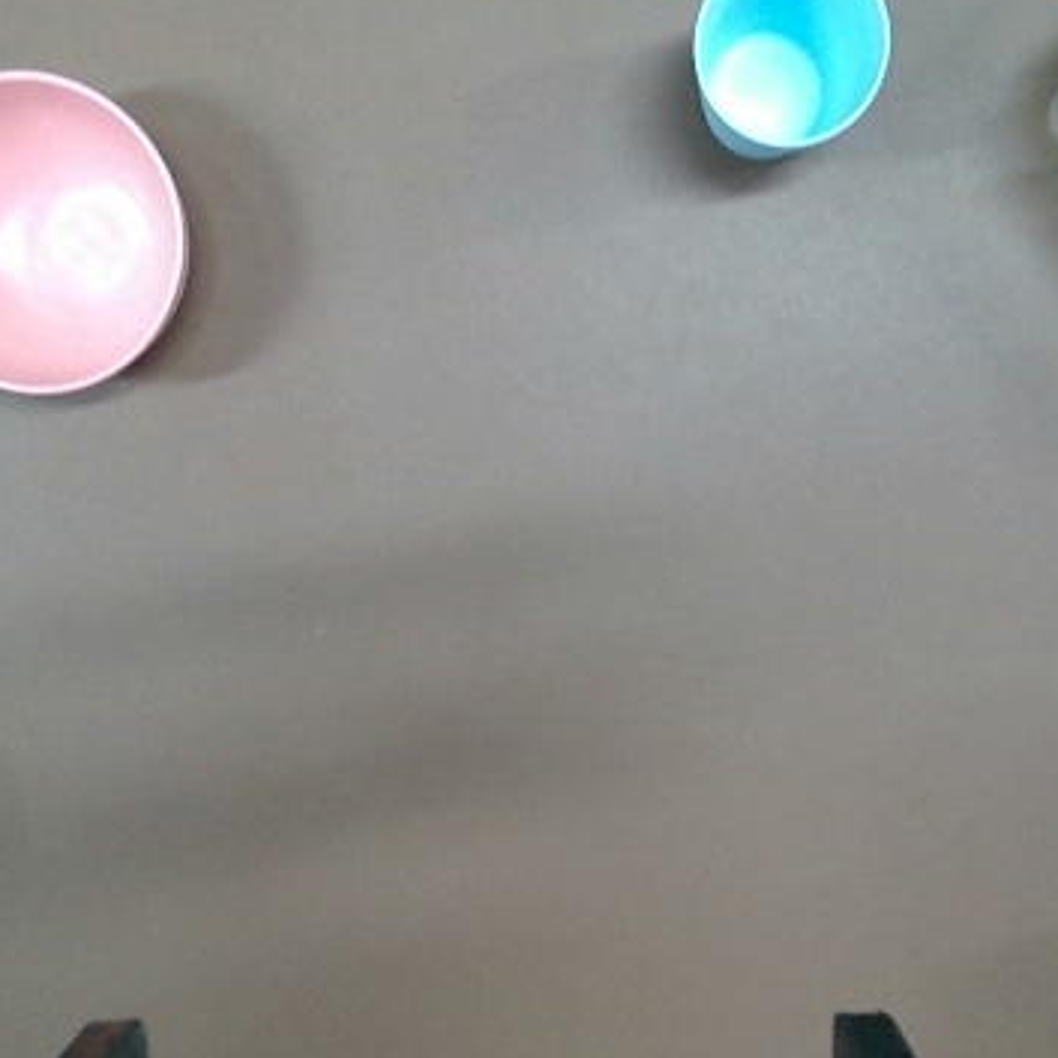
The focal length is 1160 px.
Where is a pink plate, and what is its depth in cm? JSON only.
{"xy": [31, 223], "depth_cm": 54.4}
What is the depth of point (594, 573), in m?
0.580
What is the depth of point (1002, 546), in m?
0.573
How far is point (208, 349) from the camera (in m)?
0.566
